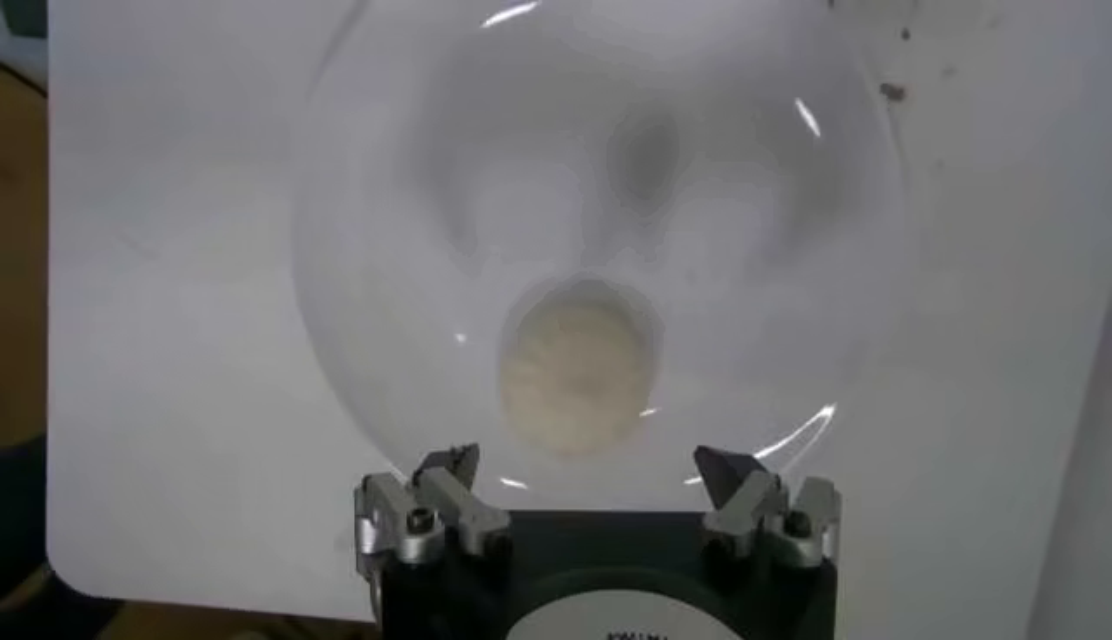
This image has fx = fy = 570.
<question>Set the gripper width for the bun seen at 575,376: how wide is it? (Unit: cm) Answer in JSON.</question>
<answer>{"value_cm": 8.3}</answer>
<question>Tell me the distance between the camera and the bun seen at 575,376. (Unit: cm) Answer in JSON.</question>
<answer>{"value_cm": 31.2}</answer>
